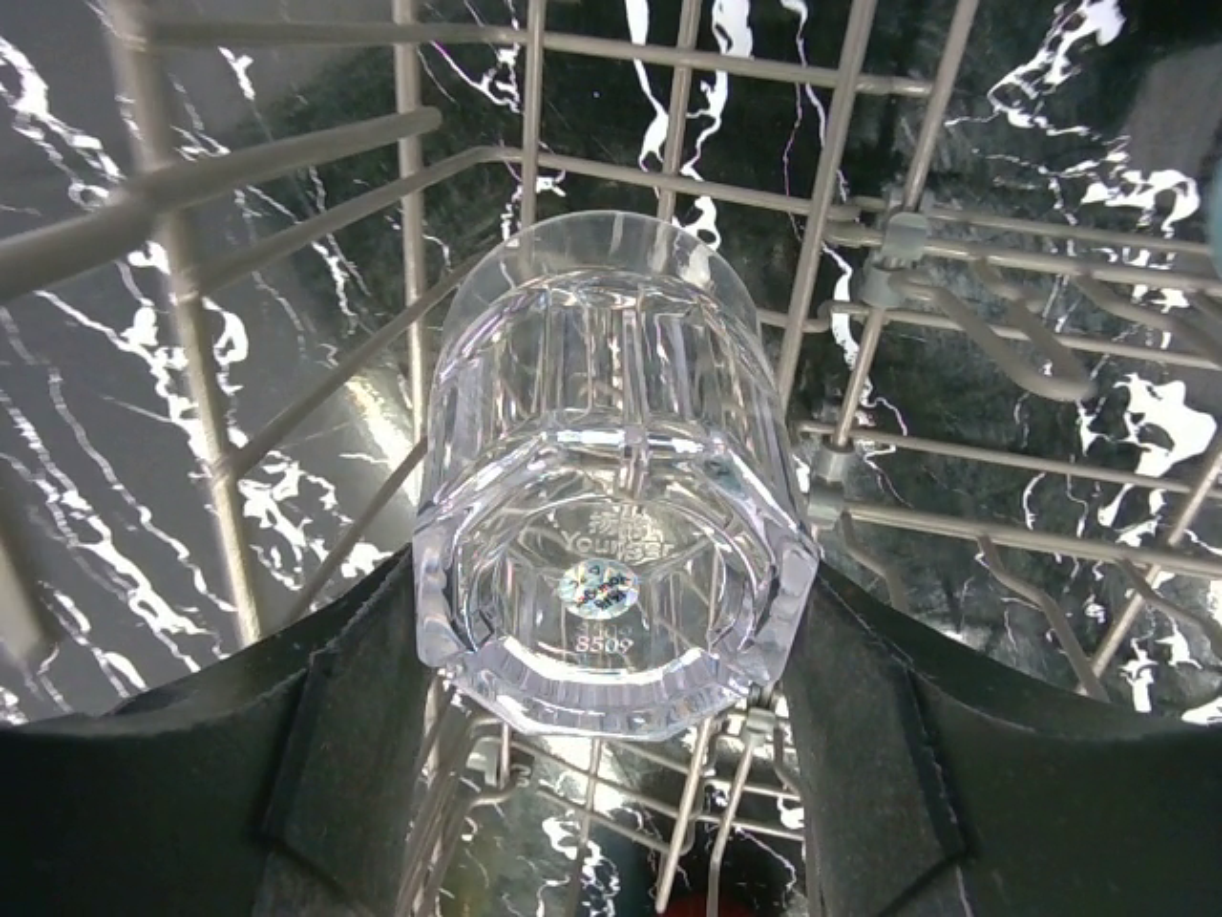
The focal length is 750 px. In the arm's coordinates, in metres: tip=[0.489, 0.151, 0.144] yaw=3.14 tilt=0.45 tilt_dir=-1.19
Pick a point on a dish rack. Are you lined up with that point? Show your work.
Dish rack: at (478, 763)
Spot straight below the gripper: (609, 564)
Offset right in the image: about -0.088 m
Offset up in the image: about -0.192 m
Image right, in the arm's axes = (cos(yaw), sin(yaw)) = (cos(3.14), sin(3.14)) = (-1.000, 0.002)
Image up, in the arm's axes = (-sin(yaw), cos(yaw)) = (-0.002, -1.000)
Move = offset right * image right + offset up * image up = -0.088 * (-1.000, 0.002) + (-0.192) * (-0.002, -1.000) = (0.088, 0.192) m
Target = tip + move = (0.489, 0.151) + (0.088, 0.192) = (0.577, 0.343) m
Distance to move = sqrt(0.088^2 + 0.192^2) = 0.211 m
Lined up (within 0.02 m)? 0.211 >= 0.02, so no
